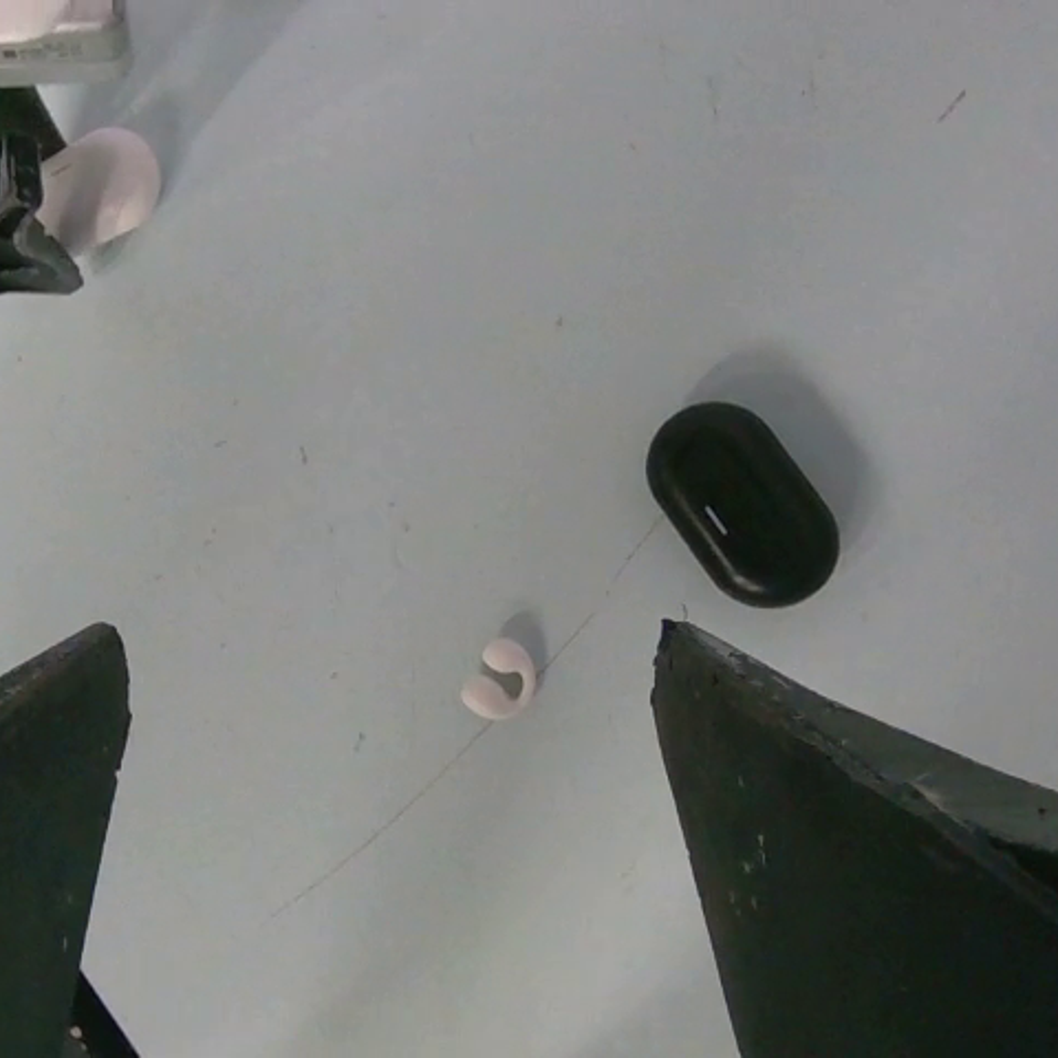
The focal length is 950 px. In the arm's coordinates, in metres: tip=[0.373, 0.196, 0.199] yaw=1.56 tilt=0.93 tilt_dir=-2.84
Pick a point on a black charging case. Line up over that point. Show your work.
Black charging case: at (743, 503)
Where the gripper would land: (599, 575)
Error right in the picture ≈ 0.047 m
Error up in the picture ≈ 0.024 m
Picture right, in the arm's axes = (cos(yaw), sin(yaw)) = (cos(1.56), sin(1.56)) = (0.011, 1.000)
Picture up, in the arm's axes = (-sin(yaw), cos(yaw)) = (-1.000, 0.011)
Move = error right × picture right + error up × picture up = 0.047 × (0.011, 1.000) + 0.024 × (-1.000, 0.011) = (-0.023, 0.047) m
Goal = tip + move = (0.373, 0.196) + (-0.023, 0.047) = (0.350, 0.243) m
Length of the move = √((-0.023)² + 0.047²) = 0.052 m
Already lined up (within 0.02 m)? 0.052 ≥ 0.02, so no
